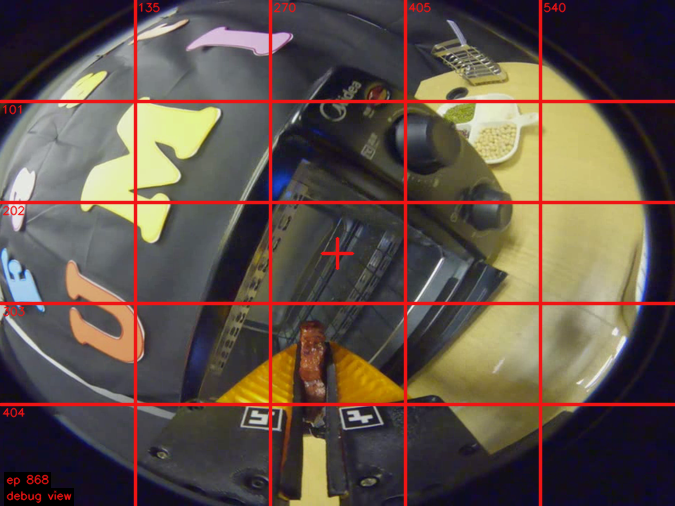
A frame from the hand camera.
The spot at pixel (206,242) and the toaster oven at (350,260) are 317mm apart.
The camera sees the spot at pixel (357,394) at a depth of 77mm.
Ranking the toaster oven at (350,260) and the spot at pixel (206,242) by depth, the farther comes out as the spot at pixel (206,242).
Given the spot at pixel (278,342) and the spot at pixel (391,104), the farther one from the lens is the spot at pixel (278,342).
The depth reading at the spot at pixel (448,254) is 163mm.
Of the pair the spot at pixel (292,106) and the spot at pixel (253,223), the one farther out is the spot at pixel (292,106).
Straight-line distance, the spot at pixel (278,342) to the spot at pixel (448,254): 286mm.
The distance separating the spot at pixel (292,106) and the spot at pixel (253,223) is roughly 485mm.
